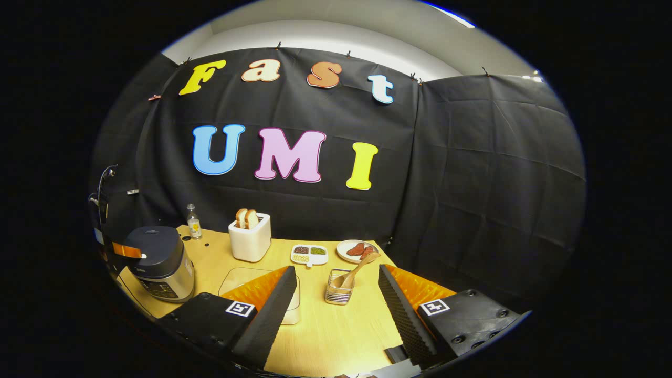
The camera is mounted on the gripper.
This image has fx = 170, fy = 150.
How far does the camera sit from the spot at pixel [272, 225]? 87.9 centimetres
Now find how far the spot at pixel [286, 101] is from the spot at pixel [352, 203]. 78.5 centimetres
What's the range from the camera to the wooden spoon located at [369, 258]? 45.4 centimetres
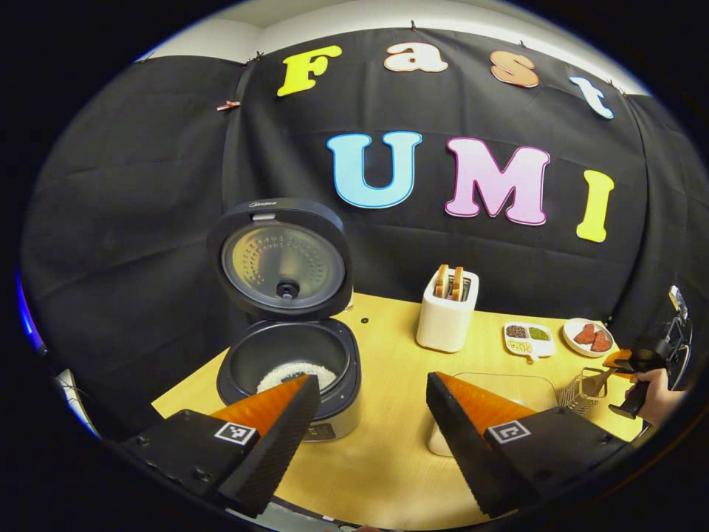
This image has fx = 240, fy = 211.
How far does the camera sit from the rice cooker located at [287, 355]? 43.0 centimetres
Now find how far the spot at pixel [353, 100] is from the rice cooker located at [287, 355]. 89.8 centimetres
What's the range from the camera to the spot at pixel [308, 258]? 35.8 centimetres
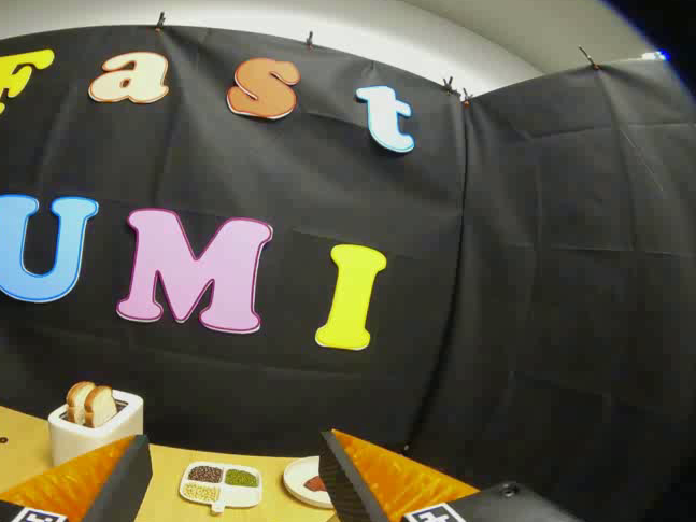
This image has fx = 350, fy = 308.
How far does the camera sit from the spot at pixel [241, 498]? 46.8 centimetres
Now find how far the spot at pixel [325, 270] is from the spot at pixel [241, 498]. 65.8 centimetres
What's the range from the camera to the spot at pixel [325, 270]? 93.1 centimetres
